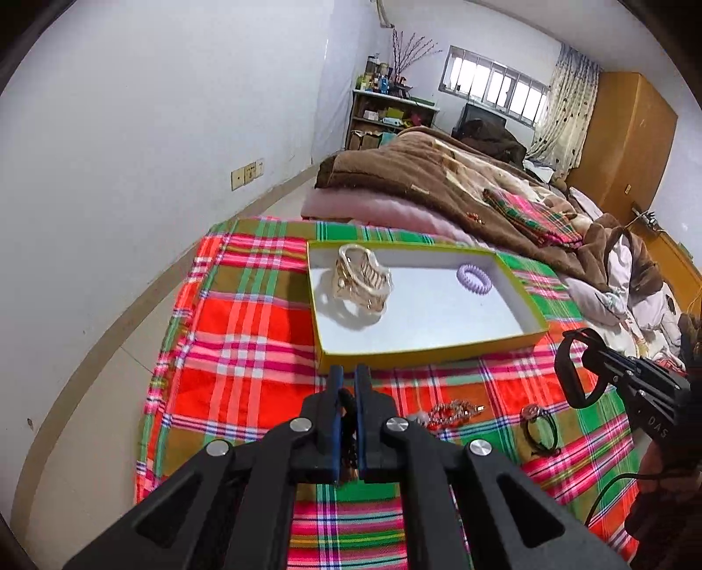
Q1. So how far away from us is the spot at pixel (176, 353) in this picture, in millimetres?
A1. around 204 mm

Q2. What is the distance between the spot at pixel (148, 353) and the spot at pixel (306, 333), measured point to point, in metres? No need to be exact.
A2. around 0.77 m

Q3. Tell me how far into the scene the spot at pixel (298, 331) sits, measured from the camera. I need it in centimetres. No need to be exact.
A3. around 25 cm

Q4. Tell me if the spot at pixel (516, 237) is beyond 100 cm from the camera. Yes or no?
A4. no

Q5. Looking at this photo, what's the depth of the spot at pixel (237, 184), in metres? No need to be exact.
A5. around 1.07 m

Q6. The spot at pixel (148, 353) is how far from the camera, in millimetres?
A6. around 699 mm

